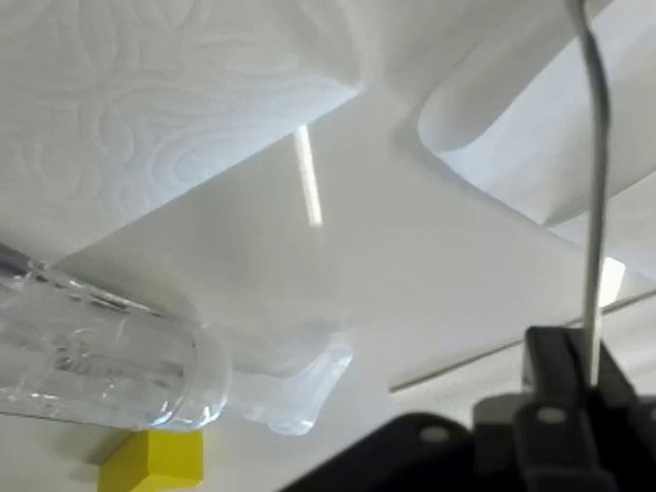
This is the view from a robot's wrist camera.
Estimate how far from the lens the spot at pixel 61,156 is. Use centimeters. About 24.8 centimeters.
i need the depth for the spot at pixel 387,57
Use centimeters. About 24.9 centimeters.
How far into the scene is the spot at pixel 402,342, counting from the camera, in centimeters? About 37.6 centimeters.
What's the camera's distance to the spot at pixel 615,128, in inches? About 10.7 inches.
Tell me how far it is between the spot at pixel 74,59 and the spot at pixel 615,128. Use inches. About 6.7 inches.
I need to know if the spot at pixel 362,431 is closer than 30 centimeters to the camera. No.
